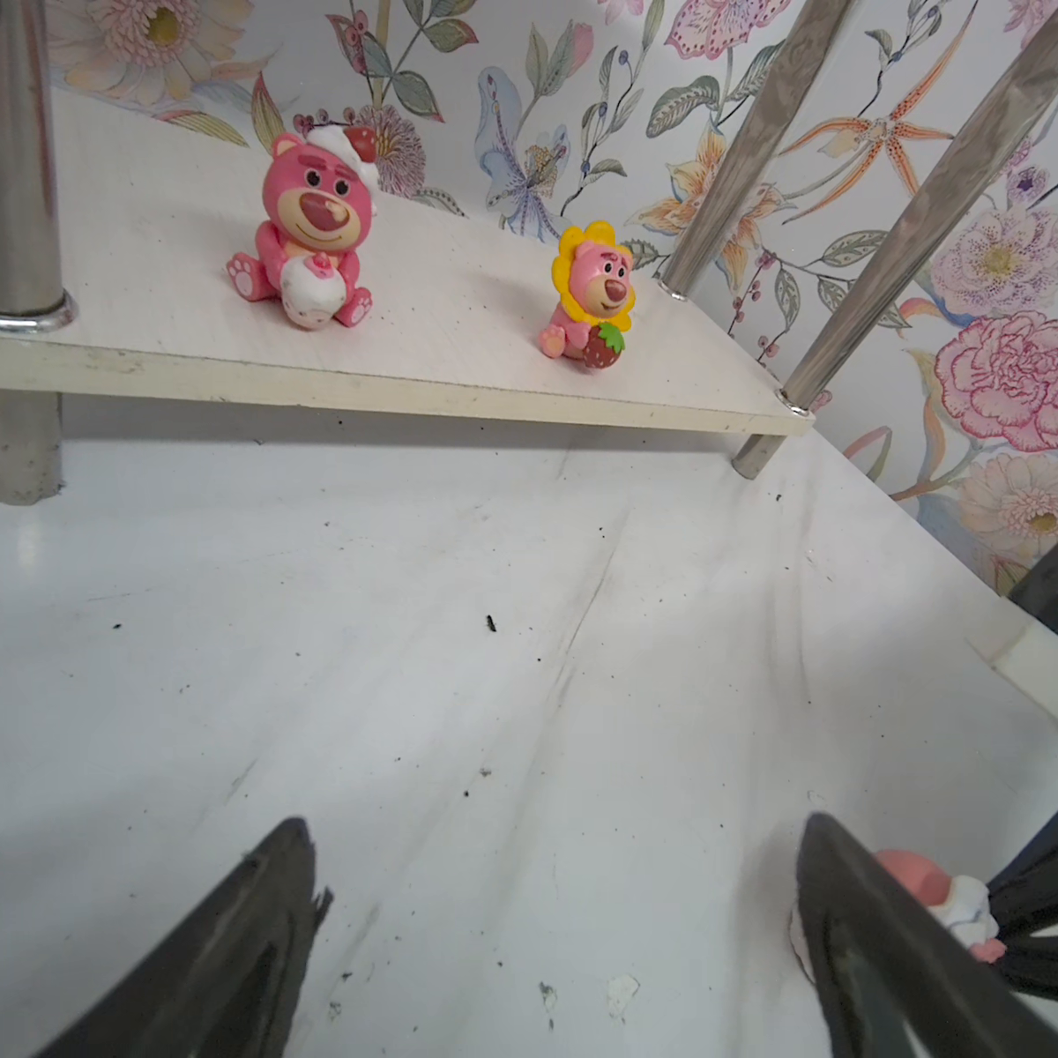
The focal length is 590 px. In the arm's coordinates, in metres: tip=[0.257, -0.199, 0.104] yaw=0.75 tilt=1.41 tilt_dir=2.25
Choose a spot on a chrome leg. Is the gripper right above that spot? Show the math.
Chrome leg: at (12, 420)
Where the gripper would land: (380, 1041)
Error right in the image ~ -0.153 m
Error up in the image ~ 0.117 m
Image right, in the arm's axes = (cos(yaw), sin(yaw)) = (cos(0.75), sin(0.75)) = (0.732, 0.682)
Image up, in the arm's axes = (-sin(yaw), cos(yaw)) = (-0.682, 0.732)
Move = error right * image right + error up * image up = -0.153 * (0.732, 0.682) + 0.117 * (-0.682, 0.732) = (-0.192, -0.019) m
New position = tip + move = (0.257, -0.199) + (-0.192, -0.019) = (0.065, -0.218) m
Distance to move = sqrt((-0.192)**2 + (-0.019)**2) = 0.193 m
Lined up (within 0.02 m)? 0.193 >= 0.02, so no
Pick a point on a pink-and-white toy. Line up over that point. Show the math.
Pink-and-white toy: at (324, 178)
Where the gripper would land: (380, 1041)
Error right in the image ~ -0.099 m
Error up in the image ~ 0.185 m
Image right, in the arm's axes = (cos(yaw), sin(yaw)) = (cos(0.75), sin(0.75)) = (0.732, 0.682)
Image up, in the arm's axes = (-sin(yaw), cos(yaw)) = (-0.682, 0.732)
Move = error right * image right + error up * image up = -0.099 * (0.732, 0.682) + 0.185 * (-0.682, 0.732) = (-0.199, 0.068) m
New position = tip + move = (0.257, -0.199) + (-0.199, 0.068) = (0.058, -0.131) m
Distance to move = sqrt((-0.199)**2 + 0.068**2) = 0.210 m
Lined up already (within 0.02 m)? 0.210 >= 0.02, so no
